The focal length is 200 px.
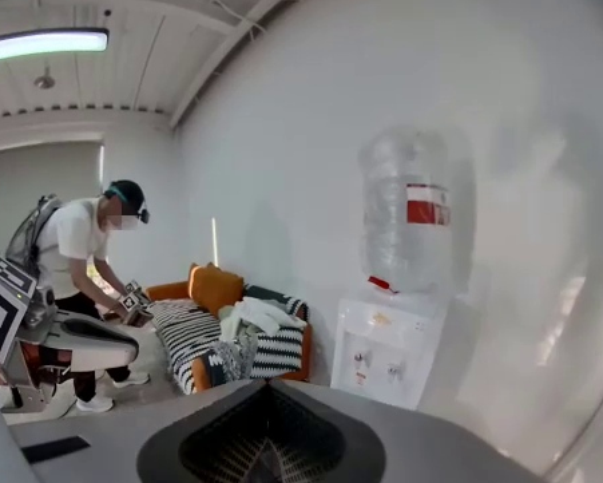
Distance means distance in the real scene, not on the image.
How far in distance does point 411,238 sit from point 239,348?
0.72 metres

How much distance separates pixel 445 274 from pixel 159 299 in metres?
2.19

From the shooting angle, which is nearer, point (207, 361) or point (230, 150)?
point (207, 361)

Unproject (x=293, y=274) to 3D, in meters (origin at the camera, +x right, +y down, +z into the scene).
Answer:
(-0.044, 0.191, 1.145)

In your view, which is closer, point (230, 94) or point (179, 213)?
point (230, 94)

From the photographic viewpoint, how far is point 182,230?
2.41m

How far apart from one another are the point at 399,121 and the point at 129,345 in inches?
39.93

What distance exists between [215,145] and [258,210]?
95.4 centimetres

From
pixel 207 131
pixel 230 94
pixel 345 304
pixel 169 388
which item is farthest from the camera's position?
pixel 207 131

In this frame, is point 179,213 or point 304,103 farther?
point 179,213

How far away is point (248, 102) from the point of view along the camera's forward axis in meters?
1.41

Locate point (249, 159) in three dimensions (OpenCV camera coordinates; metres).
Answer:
(-0.359, -0.598, 1.403)

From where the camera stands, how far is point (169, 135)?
2.34 metres

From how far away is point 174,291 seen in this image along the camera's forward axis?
1.76 meters

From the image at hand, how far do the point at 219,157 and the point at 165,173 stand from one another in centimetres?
123.7

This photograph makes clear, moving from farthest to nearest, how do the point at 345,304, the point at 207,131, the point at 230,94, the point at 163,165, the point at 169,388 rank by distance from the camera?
1. the point at 163,165
2. the point at 207,131
3. the point at 230,94
4. the point at 169,388
5. the point at 345,304

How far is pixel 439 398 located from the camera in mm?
583

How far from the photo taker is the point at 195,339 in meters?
1.00

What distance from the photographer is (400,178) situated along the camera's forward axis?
0.50 m

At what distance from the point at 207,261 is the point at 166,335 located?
960mm

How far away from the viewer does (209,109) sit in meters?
1.85

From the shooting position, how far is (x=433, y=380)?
611 mm

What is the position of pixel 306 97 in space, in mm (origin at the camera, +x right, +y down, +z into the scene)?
(51, -809, 1049)
